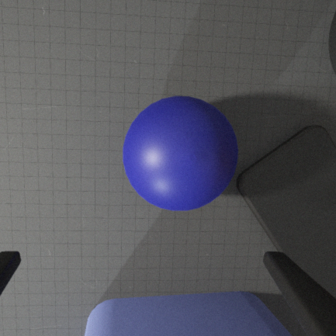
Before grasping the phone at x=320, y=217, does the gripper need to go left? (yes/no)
no
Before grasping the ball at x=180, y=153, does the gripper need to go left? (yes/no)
no
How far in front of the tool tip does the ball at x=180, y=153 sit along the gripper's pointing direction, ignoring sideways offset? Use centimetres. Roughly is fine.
5
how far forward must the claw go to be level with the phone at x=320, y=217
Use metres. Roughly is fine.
0.10
